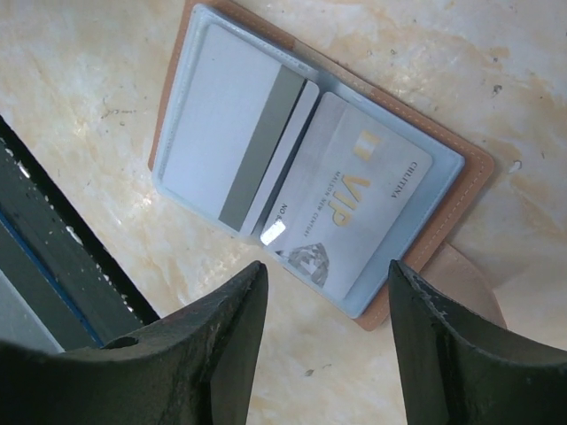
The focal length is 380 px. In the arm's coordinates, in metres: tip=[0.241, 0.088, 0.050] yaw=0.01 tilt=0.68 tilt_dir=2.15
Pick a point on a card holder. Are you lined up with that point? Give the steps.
Card holder: pixel (416, 241)
Where the gripper would land if lowered vertically: (355, 241)
Offset right in the picture ~ 0.027 m
Offset up in the picture ~ 0.005 m
Picture right, in the arm's axes = (cos(yaw), sin(yaw)) = (cos(0.01), sin(0.01)) = (1.000, 0.010)
Picture up, in the arm's axes = (-sin(yaw), cos(yaw)) = (-0.010, 1.000)
Move = offset right * picture right + offset up * picture up = 0.027 * (1.000, 0.010) + 0.005 * (-0.010, 1.000) = (0.027, 0.005) m
Target = tip + move = (0.241, 0.088) + (0.027, 0.005) = (0.268, 0.093) m
Length of the move = sqrt(0.027**2 + 0.005**2) = 0.027 m
Lined up (within 0.02 m)? 0.027 >= 0.02, so no
